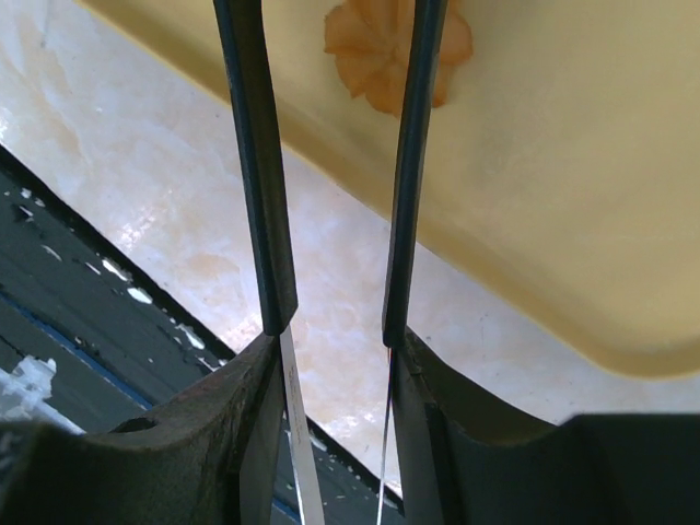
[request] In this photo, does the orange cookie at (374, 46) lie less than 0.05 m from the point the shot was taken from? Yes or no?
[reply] No.
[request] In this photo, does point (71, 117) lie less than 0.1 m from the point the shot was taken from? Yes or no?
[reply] No.
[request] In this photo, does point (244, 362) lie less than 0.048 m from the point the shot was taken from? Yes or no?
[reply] No.
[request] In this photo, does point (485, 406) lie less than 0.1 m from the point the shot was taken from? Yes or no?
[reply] Yes.
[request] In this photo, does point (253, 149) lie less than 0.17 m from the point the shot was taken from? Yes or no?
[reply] Yes.
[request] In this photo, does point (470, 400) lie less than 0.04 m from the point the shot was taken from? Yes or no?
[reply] No.
